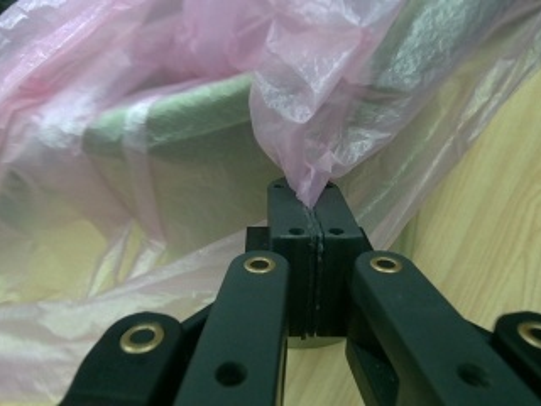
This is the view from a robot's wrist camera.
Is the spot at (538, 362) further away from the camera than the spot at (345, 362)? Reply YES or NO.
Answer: NO
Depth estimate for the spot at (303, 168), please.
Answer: 4.0 in
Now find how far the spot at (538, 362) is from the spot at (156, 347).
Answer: 2.2 in
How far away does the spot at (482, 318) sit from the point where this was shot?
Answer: 8.9 in
